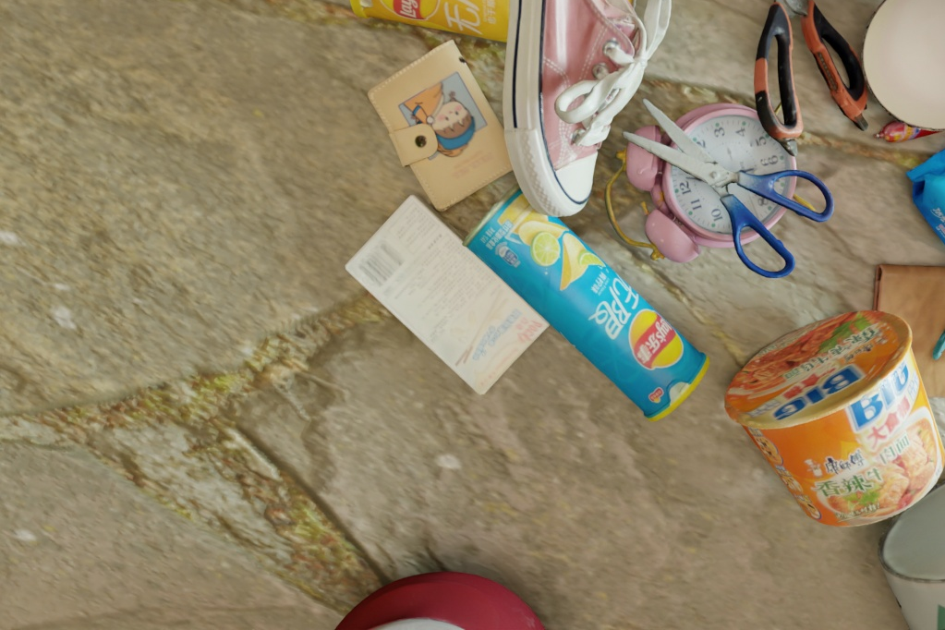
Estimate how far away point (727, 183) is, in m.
0.632
